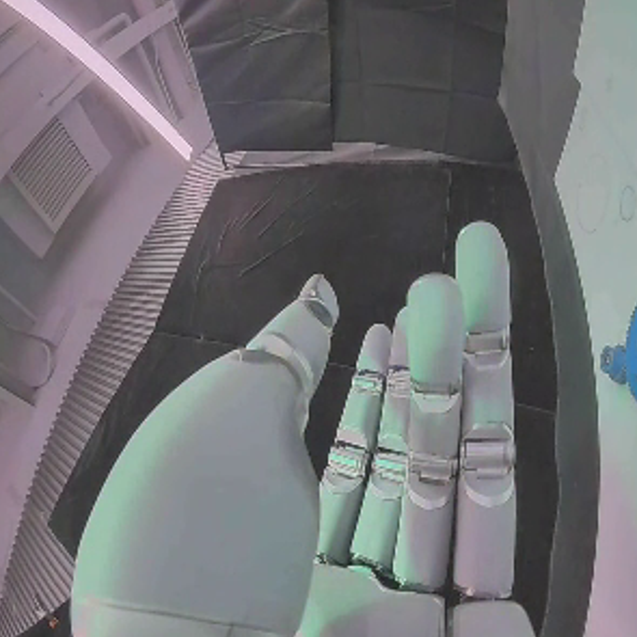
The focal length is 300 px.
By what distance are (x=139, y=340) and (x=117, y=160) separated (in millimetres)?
1391

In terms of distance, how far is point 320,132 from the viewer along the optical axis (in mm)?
1275

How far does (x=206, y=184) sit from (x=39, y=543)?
157.1 centimetres

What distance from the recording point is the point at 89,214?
1489 mm

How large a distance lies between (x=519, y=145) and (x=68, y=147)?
2.136 meters

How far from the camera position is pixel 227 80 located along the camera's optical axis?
1132mm

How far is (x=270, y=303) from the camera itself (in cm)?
93.5

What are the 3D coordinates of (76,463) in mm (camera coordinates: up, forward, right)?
(-369, 745, -849)

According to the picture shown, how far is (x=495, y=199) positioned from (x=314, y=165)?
0.770 meters

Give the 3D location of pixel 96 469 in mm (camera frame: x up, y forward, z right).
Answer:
(-372, 731, -739)

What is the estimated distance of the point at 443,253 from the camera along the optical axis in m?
0.902

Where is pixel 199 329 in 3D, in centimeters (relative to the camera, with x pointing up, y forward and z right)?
(-2.0, 94.7, -40.2)

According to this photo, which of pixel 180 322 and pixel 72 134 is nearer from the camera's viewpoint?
pixel 180 322

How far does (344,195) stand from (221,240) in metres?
0.516

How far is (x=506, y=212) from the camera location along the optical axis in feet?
3.118

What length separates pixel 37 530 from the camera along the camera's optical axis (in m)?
0.658

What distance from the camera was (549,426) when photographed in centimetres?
60.7

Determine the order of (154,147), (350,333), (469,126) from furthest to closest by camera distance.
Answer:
(154,147), (469,126), (350,333)

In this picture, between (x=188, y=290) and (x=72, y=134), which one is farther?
(x=72, y=134)

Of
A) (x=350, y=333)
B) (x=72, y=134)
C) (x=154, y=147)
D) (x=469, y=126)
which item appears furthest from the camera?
(x=154, y=147)

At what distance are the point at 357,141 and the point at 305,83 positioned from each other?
1.007ft

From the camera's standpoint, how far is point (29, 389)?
0.991 metres

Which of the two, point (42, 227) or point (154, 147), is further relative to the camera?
point (154, 147)
